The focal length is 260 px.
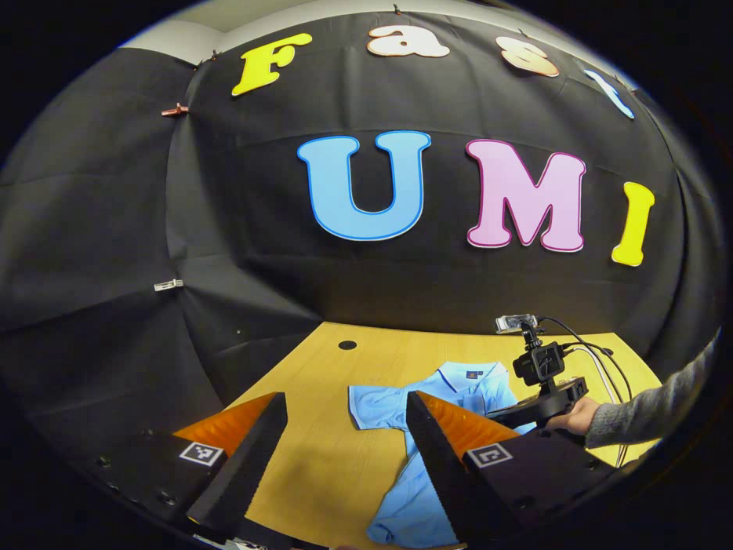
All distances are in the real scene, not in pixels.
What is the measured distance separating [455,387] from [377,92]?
88.3cm

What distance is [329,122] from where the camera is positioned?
0.572 meters

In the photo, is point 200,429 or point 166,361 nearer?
point 200,429

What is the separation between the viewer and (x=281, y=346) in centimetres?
81.7

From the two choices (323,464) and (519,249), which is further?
(519,249)

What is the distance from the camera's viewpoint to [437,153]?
55.1 centimetres

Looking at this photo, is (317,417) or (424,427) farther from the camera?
(317,417)

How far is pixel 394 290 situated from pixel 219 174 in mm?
700

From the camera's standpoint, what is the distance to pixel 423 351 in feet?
2.142

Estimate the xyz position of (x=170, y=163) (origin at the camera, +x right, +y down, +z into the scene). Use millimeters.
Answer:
(-628, -425, 554)

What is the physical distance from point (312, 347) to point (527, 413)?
23.12 inches

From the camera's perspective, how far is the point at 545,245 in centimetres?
53.6

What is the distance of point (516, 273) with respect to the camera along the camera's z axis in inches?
23.45

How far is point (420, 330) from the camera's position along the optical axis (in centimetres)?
76.4

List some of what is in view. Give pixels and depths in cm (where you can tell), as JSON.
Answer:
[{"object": "grey sleeve", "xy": [647, 406]}, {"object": "shirt", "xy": [382, 406], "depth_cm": 44.5}]

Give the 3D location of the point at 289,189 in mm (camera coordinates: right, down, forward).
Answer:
(-216, -280, 656)

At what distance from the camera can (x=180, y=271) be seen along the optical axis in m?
0.622

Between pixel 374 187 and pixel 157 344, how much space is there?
804 mm
